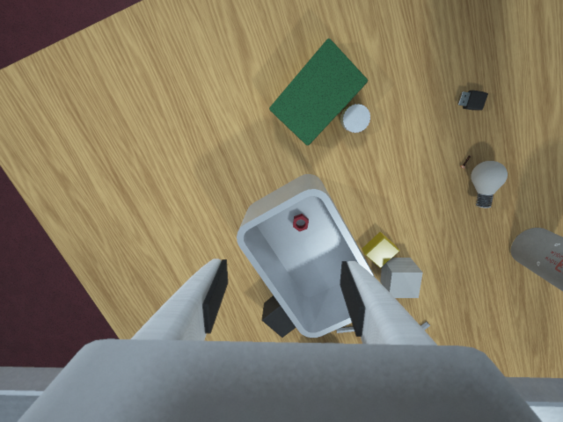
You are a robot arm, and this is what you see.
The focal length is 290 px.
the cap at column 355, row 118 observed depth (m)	0.319
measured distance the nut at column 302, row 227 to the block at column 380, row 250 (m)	0.105
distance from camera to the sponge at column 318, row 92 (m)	0.299
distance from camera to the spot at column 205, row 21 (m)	0.308
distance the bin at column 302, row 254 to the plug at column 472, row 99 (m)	0.271
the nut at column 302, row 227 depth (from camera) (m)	0.373
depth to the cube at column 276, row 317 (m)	0.383
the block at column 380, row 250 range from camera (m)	0.369
